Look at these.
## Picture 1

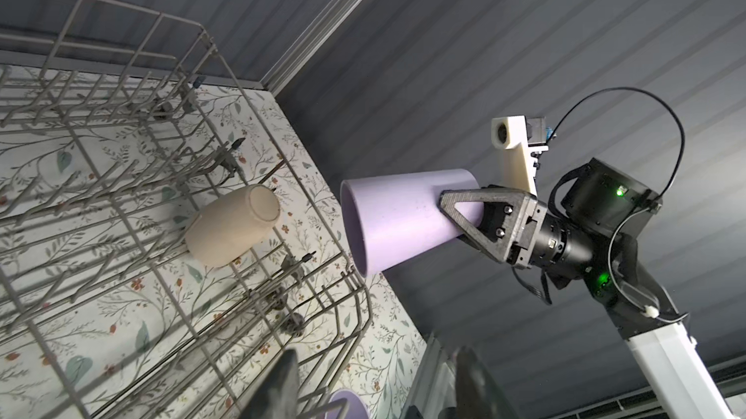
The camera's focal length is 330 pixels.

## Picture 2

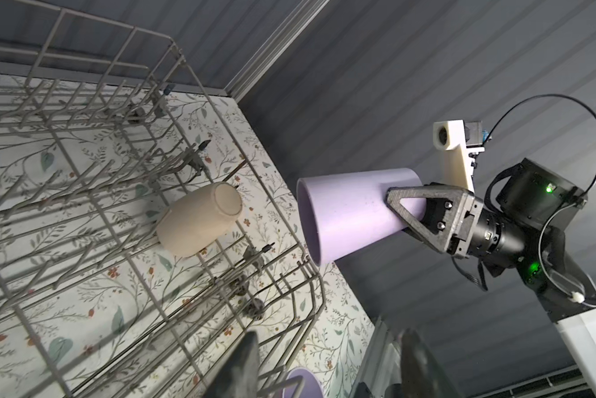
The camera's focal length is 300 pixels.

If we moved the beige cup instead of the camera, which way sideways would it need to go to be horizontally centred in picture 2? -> Right
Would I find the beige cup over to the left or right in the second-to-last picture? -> Left
